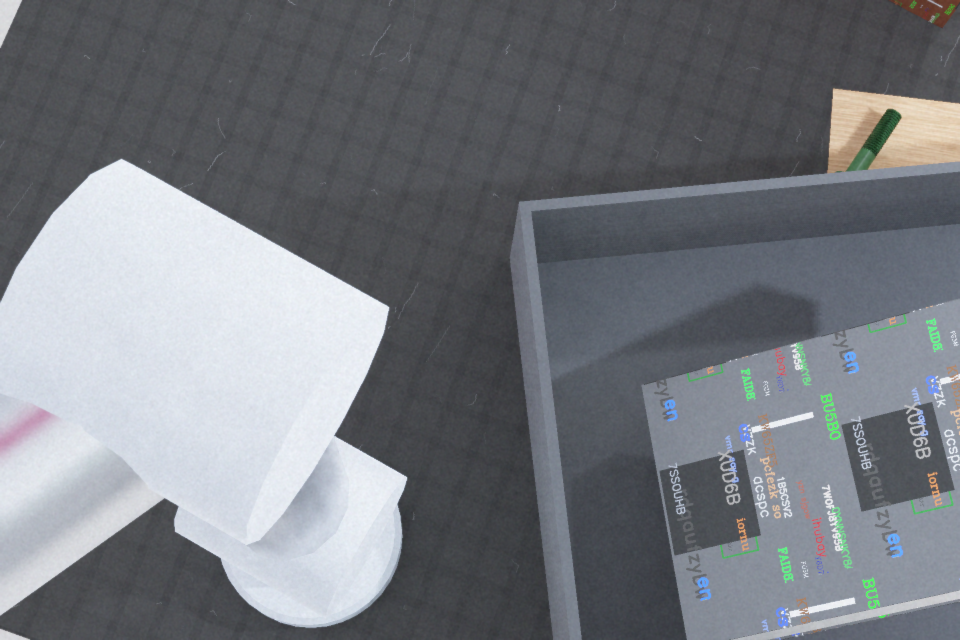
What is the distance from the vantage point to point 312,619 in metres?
0.983

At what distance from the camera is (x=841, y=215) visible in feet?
3.404

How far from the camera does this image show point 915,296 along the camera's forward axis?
107.5 centimetres

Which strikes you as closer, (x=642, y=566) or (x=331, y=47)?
(x=642, y=566)

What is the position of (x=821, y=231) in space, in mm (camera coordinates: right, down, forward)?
(225, -58, 1070)

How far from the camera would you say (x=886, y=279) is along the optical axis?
1077 mm

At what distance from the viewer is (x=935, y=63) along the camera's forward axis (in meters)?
1.119

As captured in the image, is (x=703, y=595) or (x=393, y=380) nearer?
(x=703, y=595)

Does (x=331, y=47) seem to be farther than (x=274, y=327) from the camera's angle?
Yes

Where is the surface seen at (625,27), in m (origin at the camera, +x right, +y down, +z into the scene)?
(0.100, -0.201, 1.119)

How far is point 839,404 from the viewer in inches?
36.84

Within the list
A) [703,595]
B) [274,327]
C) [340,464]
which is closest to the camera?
[274,327]

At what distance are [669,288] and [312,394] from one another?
24.84 inches

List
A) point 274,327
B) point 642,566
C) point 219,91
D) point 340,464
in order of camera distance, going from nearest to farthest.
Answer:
point 274,327, point 340,464, point 642,566, point 219,91

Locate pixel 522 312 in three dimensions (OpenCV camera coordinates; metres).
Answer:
(0.026, -0.005, 1.013)

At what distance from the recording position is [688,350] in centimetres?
106.1

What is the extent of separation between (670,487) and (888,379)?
14.1cm

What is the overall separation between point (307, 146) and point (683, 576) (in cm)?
38.5

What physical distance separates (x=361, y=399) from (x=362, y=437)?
0.025m

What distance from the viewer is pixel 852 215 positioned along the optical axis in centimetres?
104.0

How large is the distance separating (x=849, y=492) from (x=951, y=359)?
9.5 centimetres

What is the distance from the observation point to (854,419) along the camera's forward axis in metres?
0.929

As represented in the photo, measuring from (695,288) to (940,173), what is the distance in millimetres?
179
